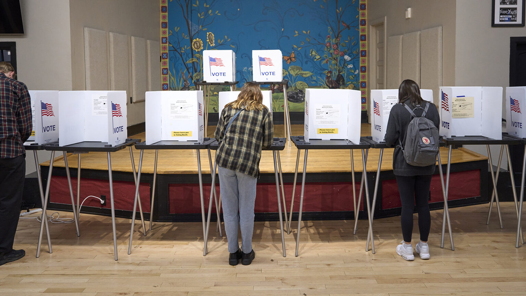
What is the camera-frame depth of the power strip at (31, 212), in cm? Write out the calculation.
Opposite edges: (19, 215), (42, 209)
Real size across the line of sight ≈ 22.8 cm
Size in the image = √((42 − 19)² + (215 − 209)²) = 24 px
Focal length ≈ 440 px
Distance = focal length × real size ÷ size in the image = 440 × 22.8 ÷ 24 = 418.0 cm
